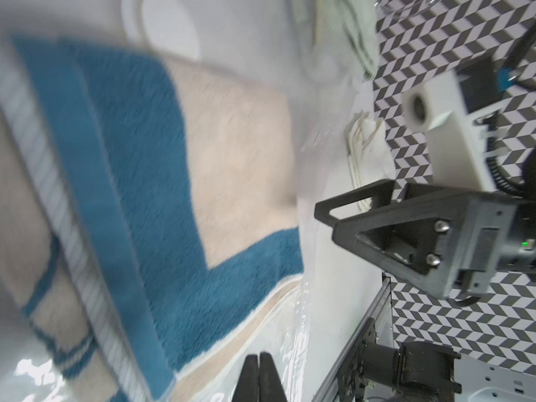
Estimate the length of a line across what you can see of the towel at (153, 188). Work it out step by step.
True size ≈ 18.8 cm
Opposite edges: (121, 49), (201, 389)
Size in pixels = √((201 - 121)² + (389 - 49)²) = 349 px
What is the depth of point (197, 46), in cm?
17.6
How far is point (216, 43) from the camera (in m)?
0.193
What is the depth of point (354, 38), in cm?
30.7
